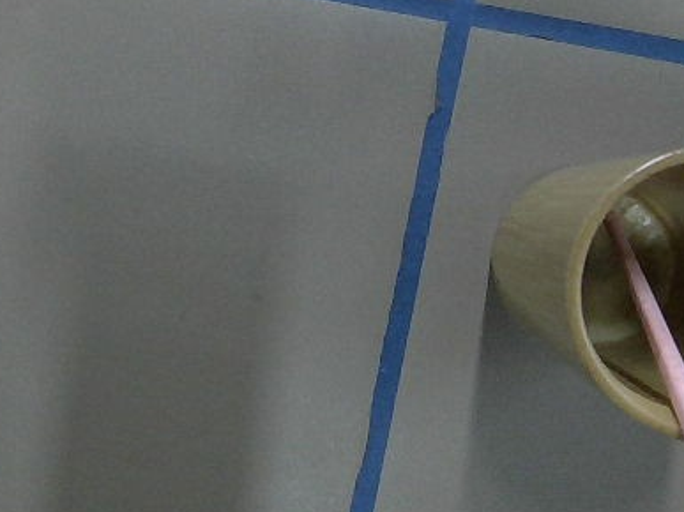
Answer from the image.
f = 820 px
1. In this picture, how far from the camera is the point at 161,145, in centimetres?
35.5
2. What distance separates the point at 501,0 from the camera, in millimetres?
349
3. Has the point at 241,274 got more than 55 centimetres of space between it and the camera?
Nope.
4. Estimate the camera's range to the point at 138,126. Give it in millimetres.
354
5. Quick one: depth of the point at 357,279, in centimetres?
35.7
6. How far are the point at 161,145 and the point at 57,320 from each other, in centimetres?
9.0
